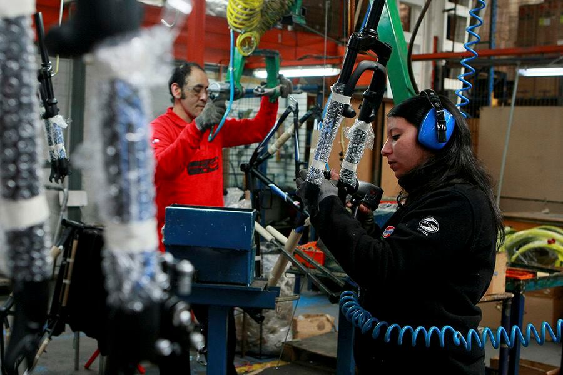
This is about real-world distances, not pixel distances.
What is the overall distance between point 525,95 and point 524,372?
4.96 metres

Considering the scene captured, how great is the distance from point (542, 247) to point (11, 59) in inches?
191

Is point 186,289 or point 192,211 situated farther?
point 192,211

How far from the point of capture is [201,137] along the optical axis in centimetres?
266

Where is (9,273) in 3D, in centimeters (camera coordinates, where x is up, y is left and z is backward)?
(-10, 30, -69)

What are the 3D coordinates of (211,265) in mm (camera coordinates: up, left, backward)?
(-297, 268, -2379)

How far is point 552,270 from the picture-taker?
357 centimetres

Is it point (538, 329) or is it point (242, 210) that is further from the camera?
point (538, 329)

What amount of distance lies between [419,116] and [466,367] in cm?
73

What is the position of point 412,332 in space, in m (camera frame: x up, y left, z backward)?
(-0.39, -0.35, -1.68)

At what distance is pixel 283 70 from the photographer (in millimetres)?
6906

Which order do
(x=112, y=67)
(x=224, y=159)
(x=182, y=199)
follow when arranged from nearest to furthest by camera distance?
(x=112, y=67) < (x=182, y=199) < (x=224, y=159)

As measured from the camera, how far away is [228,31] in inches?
274

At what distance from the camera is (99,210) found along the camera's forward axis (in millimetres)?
657

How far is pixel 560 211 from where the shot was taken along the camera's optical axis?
6477 millimetres

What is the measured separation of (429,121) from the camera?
1791mm

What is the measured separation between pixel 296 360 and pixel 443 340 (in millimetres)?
2310

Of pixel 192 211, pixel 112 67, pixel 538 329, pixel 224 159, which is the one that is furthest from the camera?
pixel 224 159

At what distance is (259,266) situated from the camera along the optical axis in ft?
12.6

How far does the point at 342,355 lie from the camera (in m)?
2.89

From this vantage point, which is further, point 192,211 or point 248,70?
point 248,70

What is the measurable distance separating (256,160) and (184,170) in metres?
1.38

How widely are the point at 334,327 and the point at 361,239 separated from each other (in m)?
2.93
